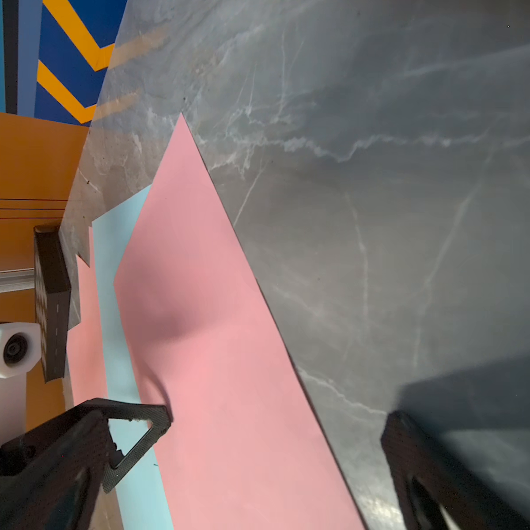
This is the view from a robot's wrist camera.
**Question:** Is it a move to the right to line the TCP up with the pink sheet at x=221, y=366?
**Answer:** no

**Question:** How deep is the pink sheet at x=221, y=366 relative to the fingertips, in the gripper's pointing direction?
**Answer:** The approach-axis offset between the TCP and the pink sheet at x=221, y=366 is 6.9 centimeters.

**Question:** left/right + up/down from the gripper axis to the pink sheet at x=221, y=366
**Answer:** Aligning the claw with the pink sheet at x=221, y=366 in the tool frame takes 1.6 centimeters to the left and 4.5 centimeters down.

